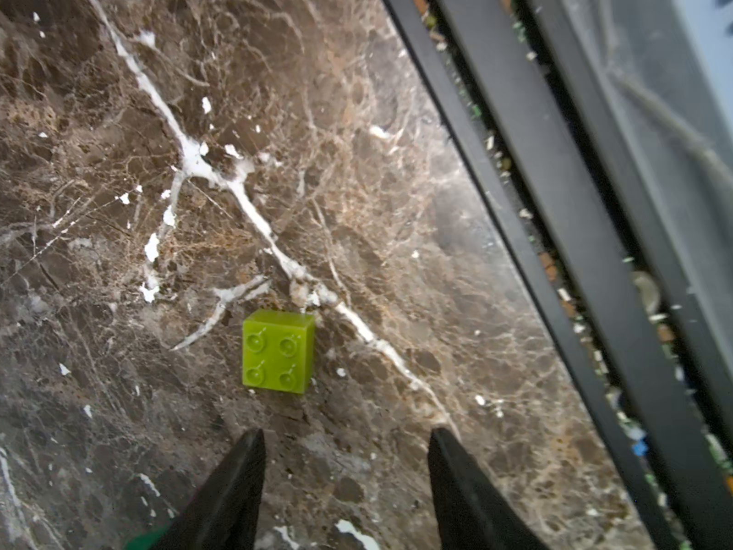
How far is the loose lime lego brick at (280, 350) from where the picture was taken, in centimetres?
14.2 centimetres.
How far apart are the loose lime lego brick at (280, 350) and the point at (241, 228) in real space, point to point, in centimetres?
6.2 centimetres.
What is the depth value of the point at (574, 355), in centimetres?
15.7 centimetres.
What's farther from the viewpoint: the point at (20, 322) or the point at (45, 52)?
The point at (20, 322).
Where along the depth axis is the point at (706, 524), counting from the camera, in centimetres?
16.7 centimetres.
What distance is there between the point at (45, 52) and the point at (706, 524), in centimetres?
40.0 centimetres.
